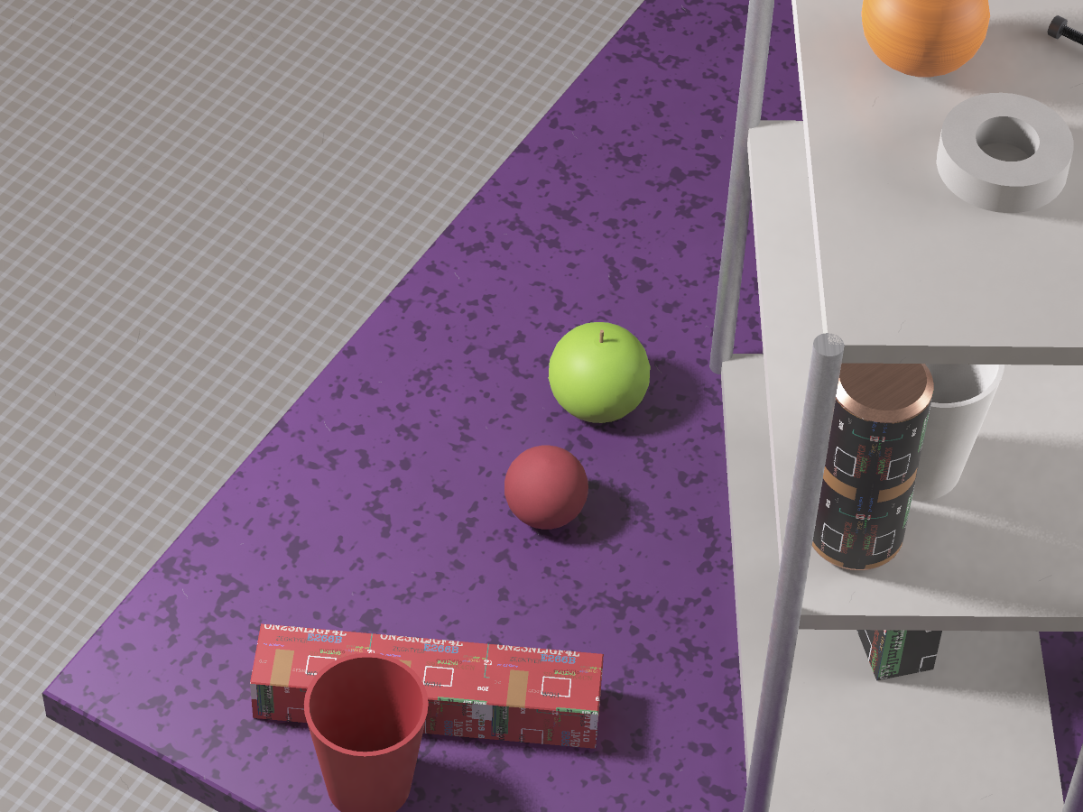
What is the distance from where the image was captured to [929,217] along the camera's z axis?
4.770 feet

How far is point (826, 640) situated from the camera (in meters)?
1.827

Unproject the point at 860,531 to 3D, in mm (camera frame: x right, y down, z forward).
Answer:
(169, 67, 1557)

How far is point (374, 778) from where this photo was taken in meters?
1.701

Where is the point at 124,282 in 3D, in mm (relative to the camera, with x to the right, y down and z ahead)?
(-429, -127, 3015)

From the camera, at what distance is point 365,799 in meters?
1.725

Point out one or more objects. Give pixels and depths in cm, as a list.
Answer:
- can (872,462): 151.1 cm

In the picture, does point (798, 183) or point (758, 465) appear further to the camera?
point (758, 465)

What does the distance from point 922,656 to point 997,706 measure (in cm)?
5.5

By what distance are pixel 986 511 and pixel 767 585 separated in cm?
26.4

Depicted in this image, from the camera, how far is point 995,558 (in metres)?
1.595

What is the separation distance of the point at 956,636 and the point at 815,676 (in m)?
0.095

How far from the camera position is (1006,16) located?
1.550 meters

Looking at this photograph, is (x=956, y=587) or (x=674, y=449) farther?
(x=674, y=449)

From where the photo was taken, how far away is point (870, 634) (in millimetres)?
1803

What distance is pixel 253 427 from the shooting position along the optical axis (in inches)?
114.04

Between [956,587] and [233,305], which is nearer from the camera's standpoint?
[956,587]

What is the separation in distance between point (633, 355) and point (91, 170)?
1.333 metres
